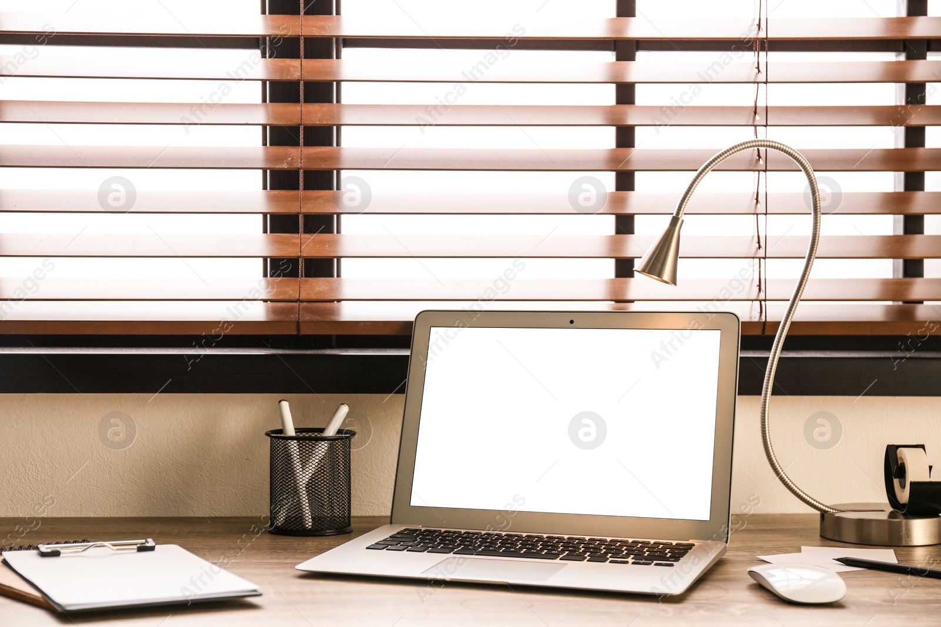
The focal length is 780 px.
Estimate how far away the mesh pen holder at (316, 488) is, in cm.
110.1
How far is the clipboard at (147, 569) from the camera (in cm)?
83.3
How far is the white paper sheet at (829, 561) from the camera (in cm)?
96.0
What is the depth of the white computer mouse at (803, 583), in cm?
78.9
